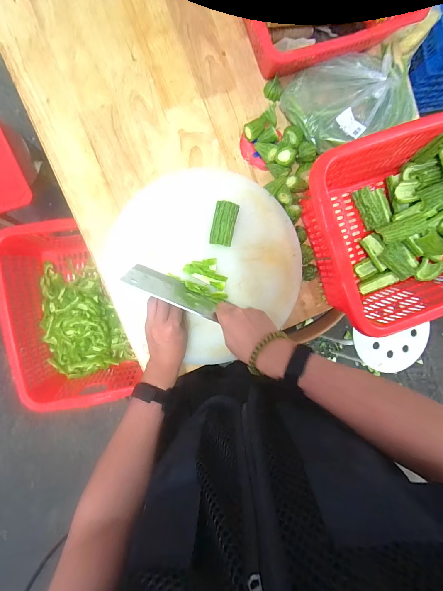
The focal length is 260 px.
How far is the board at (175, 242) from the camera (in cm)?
51.8
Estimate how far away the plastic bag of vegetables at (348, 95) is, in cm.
54.2
